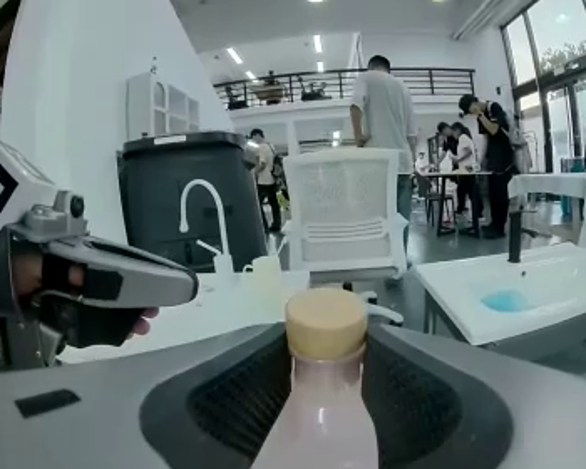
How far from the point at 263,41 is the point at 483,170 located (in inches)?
223.45

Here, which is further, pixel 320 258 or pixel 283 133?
pixel 283 133

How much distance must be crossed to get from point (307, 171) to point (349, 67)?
6231mm

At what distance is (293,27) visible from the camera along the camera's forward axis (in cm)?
482.0

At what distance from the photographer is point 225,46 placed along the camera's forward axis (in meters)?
5.205

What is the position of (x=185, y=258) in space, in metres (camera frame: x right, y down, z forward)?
(-0.450, 0.105, 1.044)

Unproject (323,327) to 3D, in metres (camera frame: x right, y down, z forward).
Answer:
(0.012, 0.037, 0.098)

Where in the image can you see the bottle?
(317,446)

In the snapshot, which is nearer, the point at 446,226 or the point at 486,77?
the point at 446,226

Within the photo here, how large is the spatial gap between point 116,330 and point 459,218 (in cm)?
400.5

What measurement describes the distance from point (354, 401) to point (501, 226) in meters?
3.294

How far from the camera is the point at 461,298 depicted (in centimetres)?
55.7

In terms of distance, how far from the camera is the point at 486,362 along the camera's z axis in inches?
2.49

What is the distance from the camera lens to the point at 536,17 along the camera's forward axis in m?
2.540

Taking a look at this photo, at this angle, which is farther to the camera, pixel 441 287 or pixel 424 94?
pixel 424 94

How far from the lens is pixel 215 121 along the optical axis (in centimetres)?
362.6

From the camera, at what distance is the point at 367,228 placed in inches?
40.39

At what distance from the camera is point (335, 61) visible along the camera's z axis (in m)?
5.447
